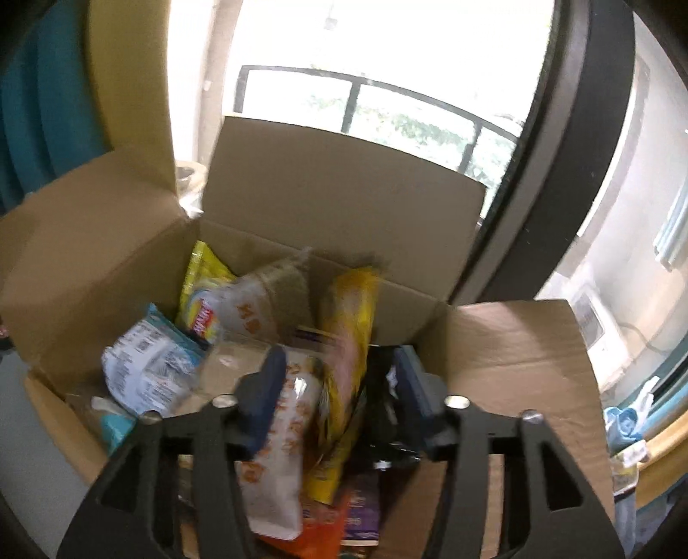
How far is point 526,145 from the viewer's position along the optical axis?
0.174 m

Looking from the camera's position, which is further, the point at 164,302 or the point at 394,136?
the point at 394,136

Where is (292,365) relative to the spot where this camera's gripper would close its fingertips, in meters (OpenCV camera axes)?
(-0.031, 0.015, 0.026)

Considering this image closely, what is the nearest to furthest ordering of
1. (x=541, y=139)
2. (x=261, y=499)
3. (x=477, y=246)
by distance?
1. (x=261, y=499)
2. (x=541, y=139)
3. (x=477, y=246)

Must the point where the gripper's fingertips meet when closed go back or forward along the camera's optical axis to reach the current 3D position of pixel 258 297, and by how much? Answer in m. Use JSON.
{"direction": "forward", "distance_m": 0.062}

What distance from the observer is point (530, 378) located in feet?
0.447

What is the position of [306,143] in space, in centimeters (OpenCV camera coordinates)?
(-3.0, -11.8, 20.5)

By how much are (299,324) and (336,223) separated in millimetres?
92

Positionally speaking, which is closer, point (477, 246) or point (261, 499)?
point (261, 499)

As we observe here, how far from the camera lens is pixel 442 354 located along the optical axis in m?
0.195

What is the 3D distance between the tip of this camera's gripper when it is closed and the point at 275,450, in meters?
0.060

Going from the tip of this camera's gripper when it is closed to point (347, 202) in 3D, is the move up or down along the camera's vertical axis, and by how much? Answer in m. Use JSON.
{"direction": "up", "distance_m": 0.102}

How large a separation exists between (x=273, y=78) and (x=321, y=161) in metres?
1.495

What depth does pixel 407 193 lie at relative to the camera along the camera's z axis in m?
0.206

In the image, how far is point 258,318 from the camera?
0.194 m

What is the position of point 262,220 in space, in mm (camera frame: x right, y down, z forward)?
(-70, -54, 227)

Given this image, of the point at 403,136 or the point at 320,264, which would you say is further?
the point at 403,136

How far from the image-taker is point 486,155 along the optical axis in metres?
1.288

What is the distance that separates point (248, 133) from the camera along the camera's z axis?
0.206 meters

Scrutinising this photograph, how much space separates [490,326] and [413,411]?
0.146 m

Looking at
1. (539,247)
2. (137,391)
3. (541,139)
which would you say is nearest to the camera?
(137,391)

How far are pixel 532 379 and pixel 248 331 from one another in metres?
0.208

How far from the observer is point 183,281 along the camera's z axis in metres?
0.235

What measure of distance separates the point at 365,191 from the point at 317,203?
0.136ft

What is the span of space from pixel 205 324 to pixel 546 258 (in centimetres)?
31.6

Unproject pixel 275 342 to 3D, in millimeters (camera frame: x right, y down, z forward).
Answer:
(-54, 50, 210)

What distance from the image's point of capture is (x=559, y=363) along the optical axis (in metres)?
0.131
